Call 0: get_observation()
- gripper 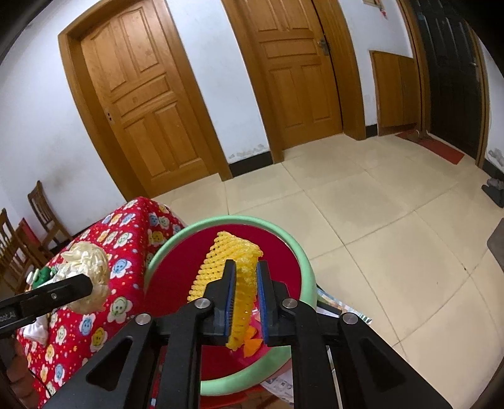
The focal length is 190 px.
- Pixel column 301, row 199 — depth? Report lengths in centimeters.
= 113
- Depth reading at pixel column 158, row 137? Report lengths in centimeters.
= 145
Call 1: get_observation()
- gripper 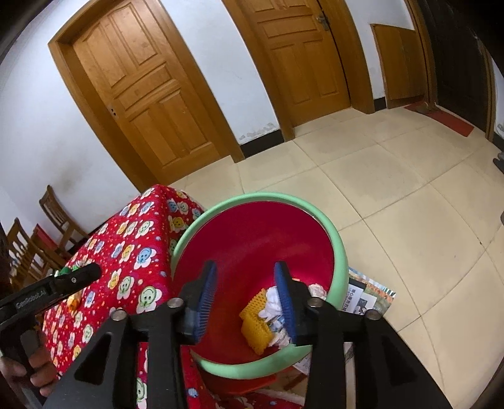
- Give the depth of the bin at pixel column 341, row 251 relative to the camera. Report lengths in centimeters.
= 17
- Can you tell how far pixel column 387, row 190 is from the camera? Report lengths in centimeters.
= 79
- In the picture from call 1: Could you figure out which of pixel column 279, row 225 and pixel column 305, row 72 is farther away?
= pixel column 305, row 72
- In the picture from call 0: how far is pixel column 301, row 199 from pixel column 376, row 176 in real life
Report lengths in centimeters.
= 58
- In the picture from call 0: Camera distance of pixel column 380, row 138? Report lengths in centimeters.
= 147
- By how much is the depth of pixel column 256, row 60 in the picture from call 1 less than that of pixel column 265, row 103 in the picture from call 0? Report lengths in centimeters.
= 23
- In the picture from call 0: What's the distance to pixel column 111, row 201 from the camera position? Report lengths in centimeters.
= 149
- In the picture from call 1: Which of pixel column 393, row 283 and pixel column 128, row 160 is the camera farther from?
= pixel column 128, row 160
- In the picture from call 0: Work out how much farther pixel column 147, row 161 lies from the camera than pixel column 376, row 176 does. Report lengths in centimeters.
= 47
